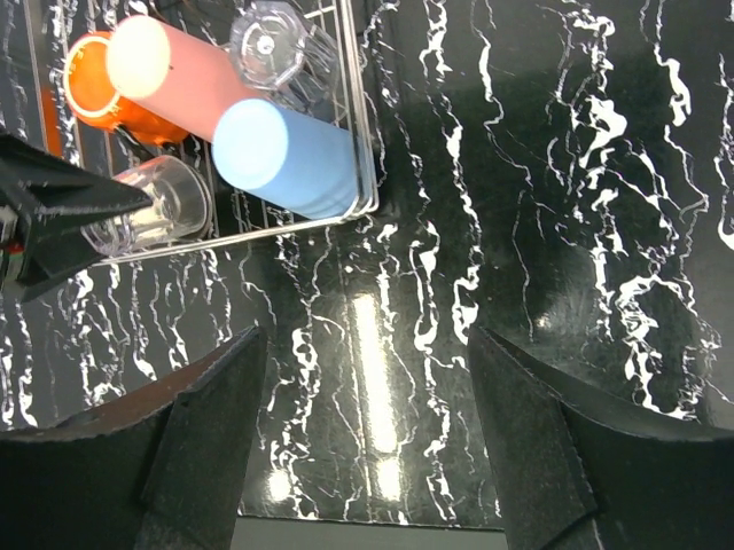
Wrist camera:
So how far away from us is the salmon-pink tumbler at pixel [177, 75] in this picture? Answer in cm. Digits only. 32.6
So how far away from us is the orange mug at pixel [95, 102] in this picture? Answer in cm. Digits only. 39.7
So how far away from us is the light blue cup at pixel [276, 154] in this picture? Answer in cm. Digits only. 29.1
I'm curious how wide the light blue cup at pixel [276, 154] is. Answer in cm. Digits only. 6.6
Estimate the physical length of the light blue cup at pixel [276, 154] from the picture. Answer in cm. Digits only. 12.0
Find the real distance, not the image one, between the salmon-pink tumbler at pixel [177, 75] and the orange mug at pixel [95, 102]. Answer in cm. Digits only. 12.6
